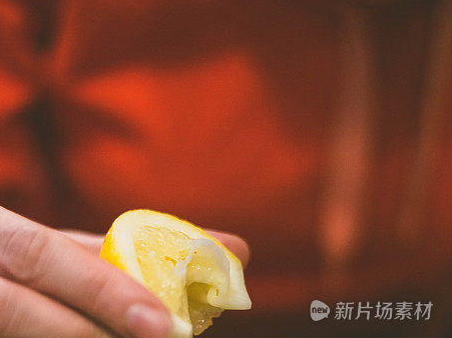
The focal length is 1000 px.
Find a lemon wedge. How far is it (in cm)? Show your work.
Position in the image: (178, 270)
Edge pixels: (116, 218), (247, 308)
Apparent span = sqrt((247 - 116)^2 + (308 - 218)^2) = 159 px
Real span ≈ 4.4 cm
Distance from the camera = focal length * real span / apparent span = 1000 * 4.4 / 159 = 27.7 cm
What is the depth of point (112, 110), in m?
0.46
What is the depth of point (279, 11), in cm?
44.4
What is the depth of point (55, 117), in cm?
48.2
